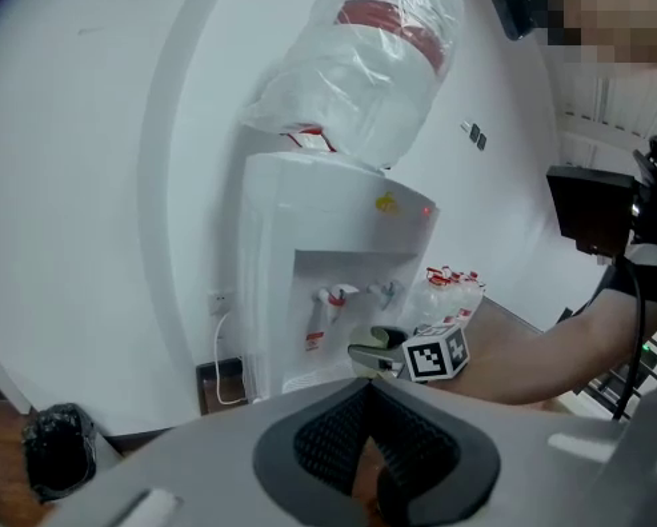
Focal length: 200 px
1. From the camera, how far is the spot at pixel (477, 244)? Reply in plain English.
Roughly 142.5 centimetres.
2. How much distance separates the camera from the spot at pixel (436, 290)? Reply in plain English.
About 119.3 centimetres.
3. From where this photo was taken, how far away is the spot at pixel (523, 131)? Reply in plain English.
It's about 117.7 centimetres away.
